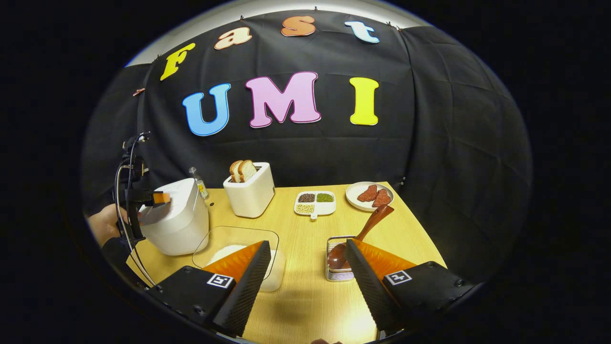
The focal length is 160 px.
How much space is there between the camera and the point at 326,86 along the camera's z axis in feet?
2.11

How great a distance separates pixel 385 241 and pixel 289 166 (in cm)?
62.2

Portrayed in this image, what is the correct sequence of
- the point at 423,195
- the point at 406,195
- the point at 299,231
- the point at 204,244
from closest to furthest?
the point at 204,244 → the point at 299,231 → the point at 423,195 → the point at 406,195

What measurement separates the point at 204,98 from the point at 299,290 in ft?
3.29

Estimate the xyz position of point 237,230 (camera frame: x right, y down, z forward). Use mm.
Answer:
(-184, 167, 358)

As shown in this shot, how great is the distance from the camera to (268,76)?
0.59 m

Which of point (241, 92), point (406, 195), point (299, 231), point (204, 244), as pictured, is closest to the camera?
point (204, 244)

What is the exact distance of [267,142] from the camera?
2.474 feet

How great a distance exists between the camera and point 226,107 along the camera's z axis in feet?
2.11

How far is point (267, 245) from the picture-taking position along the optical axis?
0.415 feet

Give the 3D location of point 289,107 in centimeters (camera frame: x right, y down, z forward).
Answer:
(-8.3, -37.9, 68.4)

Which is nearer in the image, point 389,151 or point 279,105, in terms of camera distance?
point 279,105

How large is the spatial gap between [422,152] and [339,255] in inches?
34.45

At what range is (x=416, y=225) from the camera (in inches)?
15.83

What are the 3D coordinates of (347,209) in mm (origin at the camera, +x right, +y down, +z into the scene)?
(154, 146, 548)

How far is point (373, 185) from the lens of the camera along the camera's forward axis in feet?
2.21

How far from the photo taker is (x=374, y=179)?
0.91m

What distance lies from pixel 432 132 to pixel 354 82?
0.55m

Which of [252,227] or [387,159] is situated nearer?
[252,227]

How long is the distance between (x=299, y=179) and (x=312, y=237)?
0.47 m

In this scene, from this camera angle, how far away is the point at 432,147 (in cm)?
65.7

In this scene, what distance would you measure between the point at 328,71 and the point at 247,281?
87.3cm
